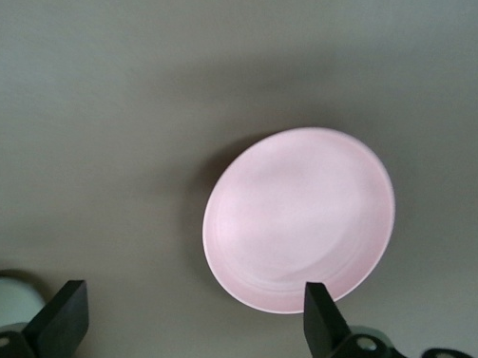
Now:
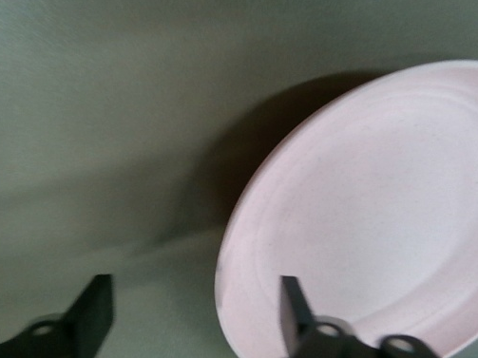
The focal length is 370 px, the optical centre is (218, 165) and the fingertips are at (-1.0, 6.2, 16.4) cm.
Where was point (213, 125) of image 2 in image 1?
[210, 150]
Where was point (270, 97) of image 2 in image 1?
[237, 139]
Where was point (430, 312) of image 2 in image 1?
[331, 272]
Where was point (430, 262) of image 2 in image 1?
[328, 240]
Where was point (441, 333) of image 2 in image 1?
[340, 283]
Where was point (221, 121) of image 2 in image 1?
[214, 148]
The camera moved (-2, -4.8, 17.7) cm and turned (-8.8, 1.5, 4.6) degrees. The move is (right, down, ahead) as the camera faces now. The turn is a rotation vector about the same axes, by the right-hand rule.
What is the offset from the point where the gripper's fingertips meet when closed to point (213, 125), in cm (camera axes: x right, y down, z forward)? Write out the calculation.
Same point in image 1: (210, 150)
Lens distortion: small
Without the rotation = (210, 150) rotated by (8.8, -1.5, -4.6) degrees = (197, 93)
Parallax in y = 93 - 125 = -32 px
Pixels from centre = 93 - 165 = -72 px
Depth = (focal length * move down - pixels from centre * move ahead) / parallax = (370 * (-4.8) - (-72) * 17.7) / (-32) = (-1776 - (-1274.4)) / (-32) = -501.6 / (-32) = 15.7 cm
Right of the camera = (x - centre x) * depth / focal length = (213 - 218) * 15.7 / 370 = -0.2 cm
Down from the camera = (y - centre y) * depth / focal length = (125 - 165) * 15.7 / 370 = -1.7 cm
Offset = (right, down, depth) - fingertips = (-0.2, -1.7, 15.7) - (-1.0, 6.2, 16.4) = (0.8, -7.9, -0.7) cm
Between the fingers? no
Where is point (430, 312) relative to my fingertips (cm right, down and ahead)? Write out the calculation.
Same point in image 1: (331, 272)
Lens distortion: small
Without the rotation = (331, 272) rotated by (8.8, -1.5, -4.6) degrees = (323, 204)
Parallax in y = 204 - 312 = -108 px
Pixels from centre = 204 - 165 = 39 px
Depth = (focal length * move down - pixels from centre * move ahead) / parallax = (370 * (-4.8) - 39 * 17.7) / (-108) = (-1776 - 690.3) / (-108) = -2466.3 / (-108) = 22.8 cm
Right of the camera ≈ 13.2 cm
Down from the camera ≈ 9.3 cm
Offset = (right, down, depth) - fingertips = (13.2, 9.3, 22.8) - (-1.0, 6.2, 16.4) = (14.2, 3.1, 6.4) cm
Between the fingers? no
